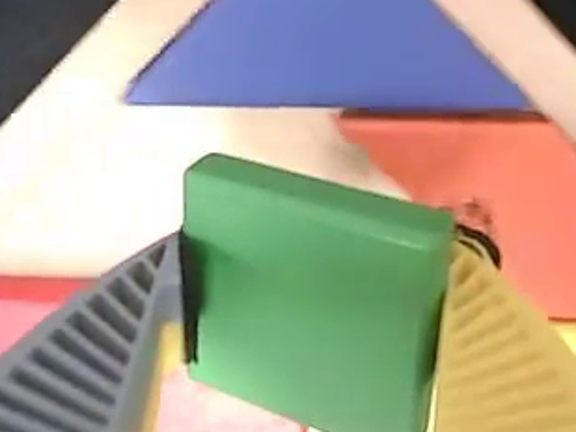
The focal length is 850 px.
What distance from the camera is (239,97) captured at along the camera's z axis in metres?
0.14

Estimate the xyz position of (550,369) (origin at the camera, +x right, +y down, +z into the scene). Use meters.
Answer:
(0.029, 0.017, 0.098)

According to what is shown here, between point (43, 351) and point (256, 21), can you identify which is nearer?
point (43, 351)

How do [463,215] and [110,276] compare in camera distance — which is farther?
[463,215]

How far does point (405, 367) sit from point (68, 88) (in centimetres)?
6.8

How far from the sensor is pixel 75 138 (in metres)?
0.14

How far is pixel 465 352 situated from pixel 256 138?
0.174 feet

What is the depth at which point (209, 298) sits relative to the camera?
12.0cm

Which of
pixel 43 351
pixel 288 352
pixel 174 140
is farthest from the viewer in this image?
pixel 174 140

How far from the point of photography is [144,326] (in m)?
0.10

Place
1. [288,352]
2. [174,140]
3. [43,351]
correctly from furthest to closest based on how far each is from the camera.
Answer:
[174,140], [288,352], [43,351]

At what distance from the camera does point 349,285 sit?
111 mm

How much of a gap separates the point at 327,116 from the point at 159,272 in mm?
41

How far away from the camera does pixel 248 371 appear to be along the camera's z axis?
4.85 inches

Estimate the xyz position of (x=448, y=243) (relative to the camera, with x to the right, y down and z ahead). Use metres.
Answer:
(0.020, 0.003, 0.106)

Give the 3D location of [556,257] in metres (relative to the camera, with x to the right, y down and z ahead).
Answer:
(0.044, 0.007, 0.144)

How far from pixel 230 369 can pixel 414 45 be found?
0.06 metres

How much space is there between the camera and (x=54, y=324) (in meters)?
0.10

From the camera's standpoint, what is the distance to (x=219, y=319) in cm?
12.1

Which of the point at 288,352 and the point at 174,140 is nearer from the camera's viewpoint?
the point at 288,352

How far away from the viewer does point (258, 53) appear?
0.433 feet
